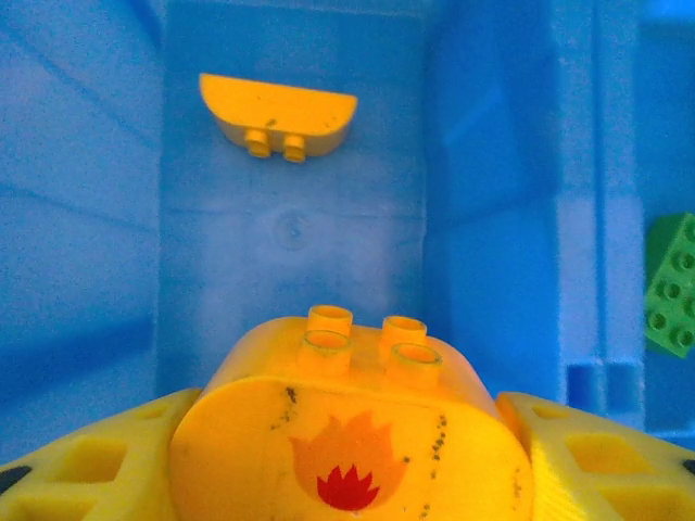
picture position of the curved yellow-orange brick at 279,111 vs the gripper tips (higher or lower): Higher.
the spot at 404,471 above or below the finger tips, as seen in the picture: Below.
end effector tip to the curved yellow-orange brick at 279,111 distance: 12.7 centimeters.
